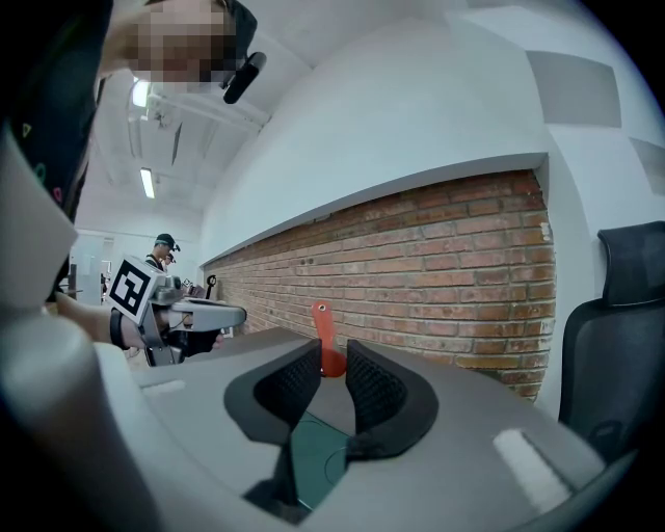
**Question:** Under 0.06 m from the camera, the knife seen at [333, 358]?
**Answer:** No.

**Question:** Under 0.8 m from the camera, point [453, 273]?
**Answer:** Yes.

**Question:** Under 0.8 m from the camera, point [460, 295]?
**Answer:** Yes.

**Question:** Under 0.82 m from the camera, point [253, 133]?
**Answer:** No.

